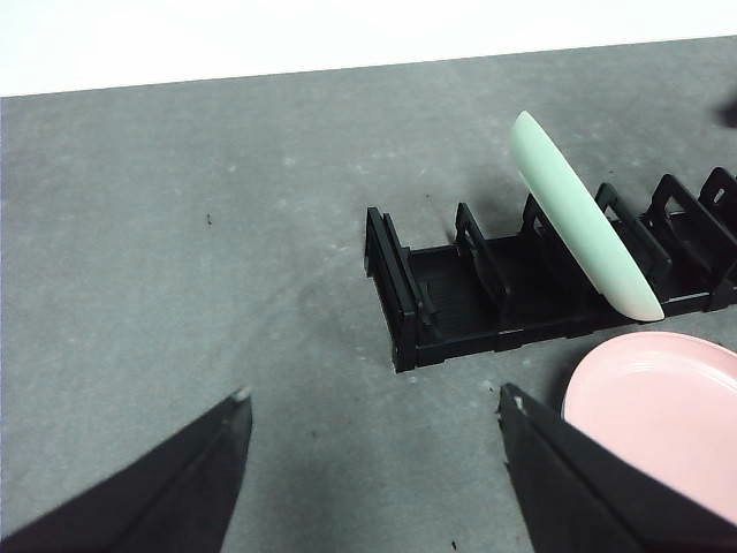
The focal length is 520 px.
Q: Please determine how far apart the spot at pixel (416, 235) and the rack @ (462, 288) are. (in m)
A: 0.086 meters or so.
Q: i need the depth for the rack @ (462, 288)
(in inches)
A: 19.0 inches or so.
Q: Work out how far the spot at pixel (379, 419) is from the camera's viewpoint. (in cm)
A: Roughly 40.4 centimeters.
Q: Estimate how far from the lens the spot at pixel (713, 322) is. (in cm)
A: Close to 48.1 centimeters.
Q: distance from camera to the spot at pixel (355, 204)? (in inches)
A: The camera is 22.3 inches from the spot at pixel (355, 204).
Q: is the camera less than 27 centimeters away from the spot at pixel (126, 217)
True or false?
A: False.
